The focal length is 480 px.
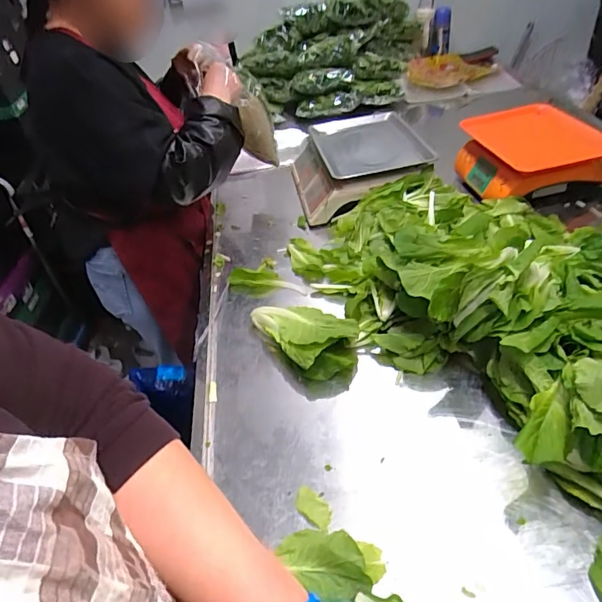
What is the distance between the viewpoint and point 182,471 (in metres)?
0.327

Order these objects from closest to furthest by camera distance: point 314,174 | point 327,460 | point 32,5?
point 327,460
point 32,5
point 314,174

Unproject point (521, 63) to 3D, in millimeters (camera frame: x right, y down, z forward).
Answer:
(918, -988, 1982)

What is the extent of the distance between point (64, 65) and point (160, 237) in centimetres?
36.7

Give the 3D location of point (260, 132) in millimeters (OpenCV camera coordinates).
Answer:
(-99, -407, 1151)

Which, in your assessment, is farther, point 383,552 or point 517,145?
point 517,145

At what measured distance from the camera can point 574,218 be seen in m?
1.085

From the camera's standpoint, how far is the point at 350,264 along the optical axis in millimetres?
963

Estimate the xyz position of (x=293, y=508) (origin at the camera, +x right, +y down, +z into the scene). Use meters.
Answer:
(-0.009, 0.268, 0.612)

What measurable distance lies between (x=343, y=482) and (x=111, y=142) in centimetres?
68.5

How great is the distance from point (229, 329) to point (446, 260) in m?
0.407

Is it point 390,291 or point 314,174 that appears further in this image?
point 314,174

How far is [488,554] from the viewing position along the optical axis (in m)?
0.549

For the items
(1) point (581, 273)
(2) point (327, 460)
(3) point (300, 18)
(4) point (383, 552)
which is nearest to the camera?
(4) point (383, 552)

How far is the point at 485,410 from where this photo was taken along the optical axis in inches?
27.14

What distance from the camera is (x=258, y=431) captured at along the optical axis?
0.713 meters

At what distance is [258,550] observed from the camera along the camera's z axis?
310 mm

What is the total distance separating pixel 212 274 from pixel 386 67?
1.066 meters

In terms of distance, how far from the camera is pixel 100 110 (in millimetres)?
815

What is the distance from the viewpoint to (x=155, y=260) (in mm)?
1089

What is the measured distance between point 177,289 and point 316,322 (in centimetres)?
45.2

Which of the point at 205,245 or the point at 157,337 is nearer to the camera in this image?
the point at 205,245

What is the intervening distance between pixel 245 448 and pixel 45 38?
76.6cm
